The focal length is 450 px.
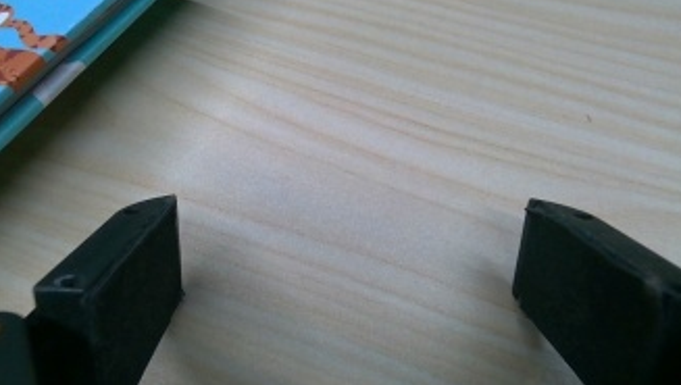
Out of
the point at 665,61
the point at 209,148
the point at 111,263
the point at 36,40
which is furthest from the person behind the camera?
the point at 665,61

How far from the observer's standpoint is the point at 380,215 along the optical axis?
0.370ft

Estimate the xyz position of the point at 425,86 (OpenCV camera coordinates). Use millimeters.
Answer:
(25, -31, 135)

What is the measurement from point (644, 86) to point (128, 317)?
15.0 cm

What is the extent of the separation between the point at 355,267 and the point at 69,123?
0.088m

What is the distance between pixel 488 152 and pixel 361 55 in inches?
1.90

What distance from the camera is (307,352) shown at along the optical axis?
9.5 cm

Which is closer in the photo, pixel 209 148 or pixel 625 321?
pixel 625 321

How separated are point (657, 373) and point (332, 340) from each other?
55mm

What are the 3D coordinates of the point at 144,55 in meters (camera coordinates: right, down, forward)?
(-0.060, -0.042, 0.134)

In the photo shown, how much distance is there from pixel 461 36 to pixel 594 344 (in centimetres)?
10.3

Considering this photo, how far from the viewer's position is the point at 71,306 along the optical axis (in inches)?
2.08

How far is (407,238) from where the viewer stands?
11.0 cm

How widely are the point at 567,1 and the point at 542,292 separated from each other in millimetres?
117

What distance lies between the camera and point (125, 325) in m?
0.062

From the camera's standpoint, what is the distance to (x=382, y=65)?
0.138m

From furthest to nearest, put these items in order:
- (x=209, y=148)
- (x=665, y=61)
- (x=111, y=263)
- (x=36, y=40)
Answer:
(x=665, y=61) > (x=209, y=148) > (x=36, y=40) > (x=111, y=263)

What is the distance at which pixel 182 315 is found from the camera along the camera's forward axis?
0.319 ft

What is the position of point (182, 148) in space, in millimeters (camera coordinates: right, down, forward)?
(-43, -12, 119)

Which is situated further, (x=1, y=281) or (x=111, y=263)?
(x=1, y=281)

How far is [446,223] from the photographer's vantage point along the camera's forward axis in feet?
0.370

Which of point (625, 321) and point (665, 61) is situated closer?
point (625, 321)

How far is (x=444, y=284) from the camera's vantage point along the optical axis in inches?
4.13
